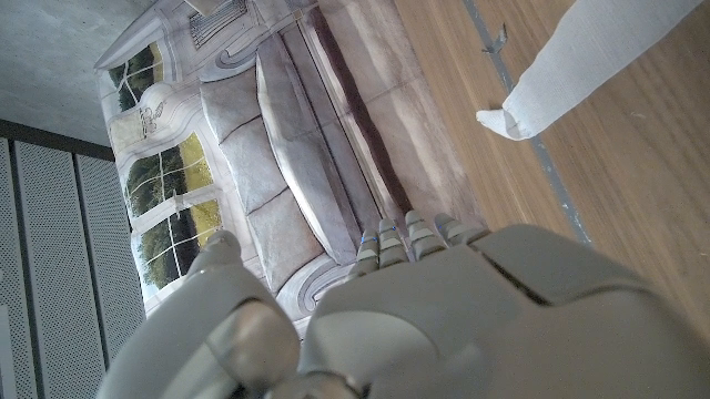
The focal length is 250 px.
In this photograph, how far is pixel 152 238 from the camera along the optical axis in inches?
24.91

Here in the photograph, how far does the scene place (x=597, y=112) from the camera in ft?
0.584

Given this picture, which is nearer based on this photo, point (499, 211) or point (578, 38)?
point (578, 38)

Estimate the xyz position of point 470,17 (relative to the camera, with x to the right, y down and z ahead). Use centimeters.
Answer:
(14.3, -20.5, 29.2)

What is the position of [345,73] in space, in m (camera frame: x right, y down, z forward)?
(-0.010, -0.293, 0.597)

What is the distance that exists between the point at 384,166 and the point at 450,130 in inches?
5.93

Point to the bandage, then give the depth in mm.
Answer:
(577,71), 181 mm

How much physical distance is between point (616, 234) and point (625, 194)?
38 mm

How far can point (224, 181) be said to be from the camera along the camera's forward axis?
65.3 cm

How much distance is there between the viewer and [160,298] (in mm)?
615

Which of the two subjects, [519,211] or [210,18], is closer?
[519,211]

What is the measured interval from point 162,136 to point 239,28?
360 mm

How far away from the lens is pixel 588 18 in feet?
0.526

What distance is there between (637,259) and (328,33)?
2.189ft

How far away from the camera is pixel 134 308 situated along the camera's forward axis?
1142 millimetres

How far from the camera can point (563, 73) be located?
19.4 cm

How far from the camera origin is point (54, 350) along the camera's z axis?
90.9cm
